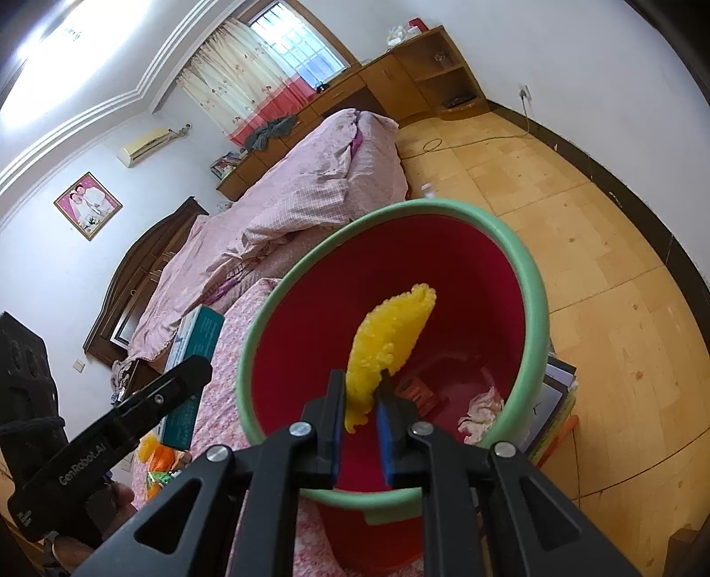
Can you tell how far the surface at [168, 324] is from the camera?
Answer: 1.24m.
If you stretched a string from the surface at [365, 122] straight to the surface at [418, 270], how long would it be?
Answer: 1.55m.
What's the distance from my viewpoint to the surface at [365, 122]?
Answer: 1.38m.
